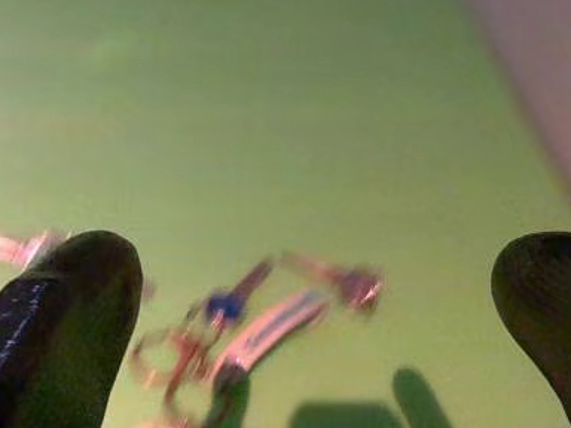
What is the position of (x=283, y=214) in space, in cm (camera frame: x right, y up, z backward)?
(-0.1, -0.1, -32.6)

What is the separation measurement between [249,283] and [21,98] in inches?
7.15

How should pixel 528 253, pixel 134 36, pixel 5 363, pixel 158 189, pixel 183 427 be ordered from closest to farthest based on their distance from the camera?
pixel 5 363
pixel 528 253
pixel 183 427
pixel 158 189
pixel 134 36

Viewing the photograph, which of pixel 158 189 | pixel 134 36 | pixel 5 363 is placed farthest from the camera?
pixel 134 36

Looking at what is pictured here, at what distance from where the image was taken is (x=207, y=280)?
29.5cm

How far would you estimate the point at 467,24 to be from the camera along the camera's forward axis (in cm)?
44.6

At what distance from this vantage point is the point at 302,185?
13.45 inches

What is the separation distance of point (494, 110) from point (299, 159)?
14.9cm

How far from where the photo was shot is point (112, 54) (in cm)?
38.9

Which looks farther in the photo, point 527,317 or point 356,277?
point 356,277

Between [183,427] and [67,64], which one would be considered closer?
[183,427]

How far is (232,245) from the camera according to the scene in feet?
1.016

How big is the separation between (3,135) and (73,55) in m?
0.078

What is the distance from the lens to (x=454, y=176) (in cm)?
36.4

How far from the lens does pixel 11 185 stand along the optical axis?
0.315 metres

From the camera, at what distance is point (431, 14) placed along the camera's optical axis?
0.465m

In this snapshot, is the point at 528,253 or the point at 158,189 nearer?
the point at 528,253

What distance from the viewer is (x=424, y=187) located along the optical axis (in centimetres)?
35.4

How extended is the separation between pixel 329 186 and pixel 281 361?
0.365 feet

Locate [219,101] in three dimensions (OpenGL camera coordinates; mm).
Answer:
(-41, 70, -375)

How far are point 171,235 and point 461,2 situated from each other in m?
0.295

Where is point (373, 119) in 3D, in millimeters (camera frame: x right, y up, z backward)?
(57, 60, -384)

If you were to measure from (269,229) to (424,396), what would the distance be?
11.3 cm
